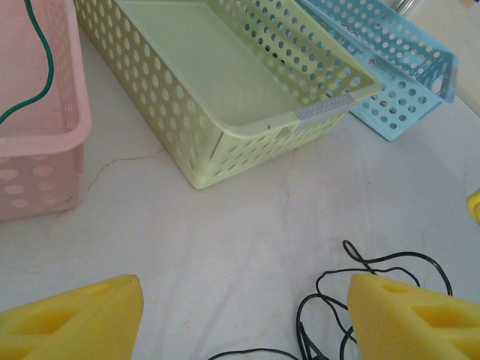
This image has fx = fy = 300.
To line up with the pink basket at (43, 136), the gripper must shift left.
The along-axis distance from the fingertips to the pale green basket at (235, 82) works out to 286 mm.
Lining my fingers up with the pale green basket at (235, 82) takes a sideways move of 9 mm to the left.
The forward offset of the pink basket at (43, 136) from the gripper's fingertips along the gripper's axis is 53 mm.
